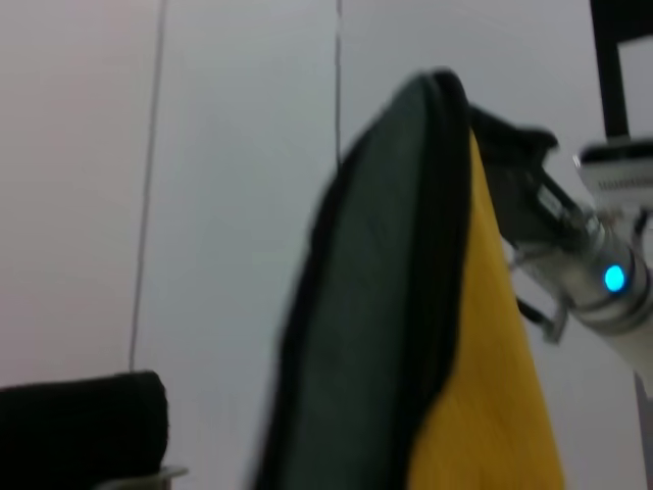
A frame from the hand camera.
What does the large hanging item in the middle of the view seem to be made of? Fabric
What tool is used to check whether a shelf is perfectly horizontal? A spirit level
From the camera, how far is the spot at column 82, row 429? 24.0 centimeters.
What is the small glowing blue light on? The robot arm on the right
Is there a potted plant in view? No, there is no potted plant in view.
